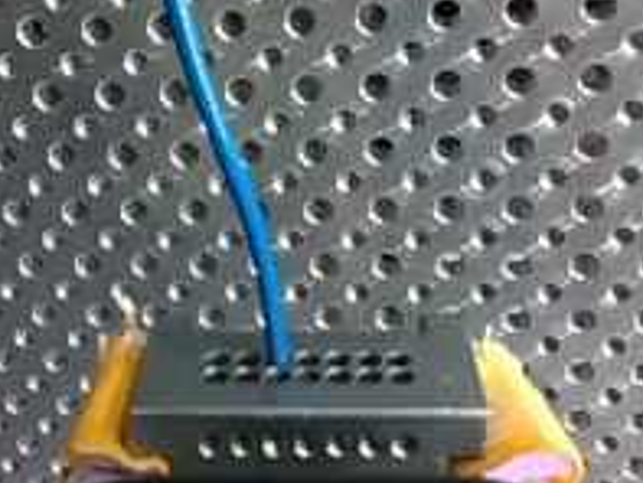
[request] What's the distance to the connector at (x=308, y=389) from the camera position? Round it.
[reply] 13 centimetres
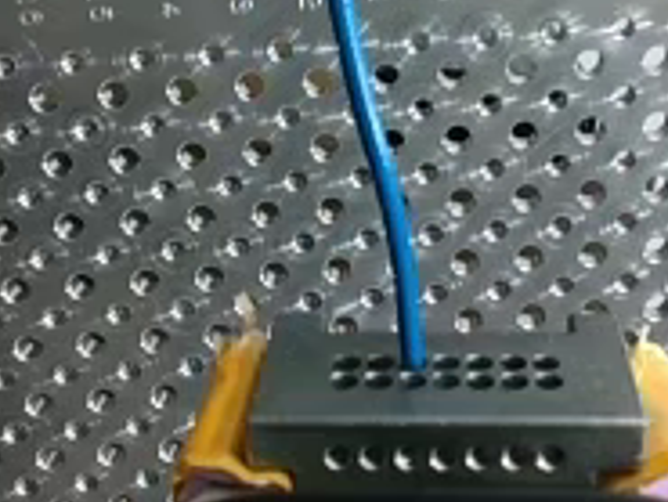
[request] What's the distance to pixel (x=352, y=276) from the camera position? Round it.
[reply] 34 centimetres
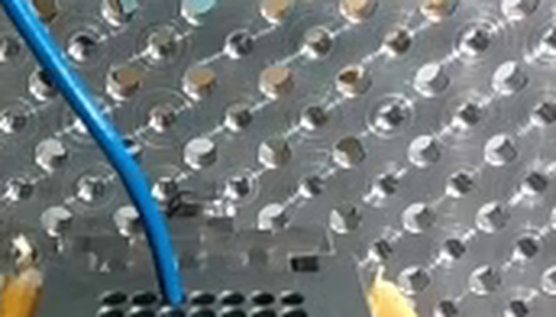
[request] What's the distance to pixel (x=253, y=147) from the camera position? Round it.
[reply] 26 centimetres
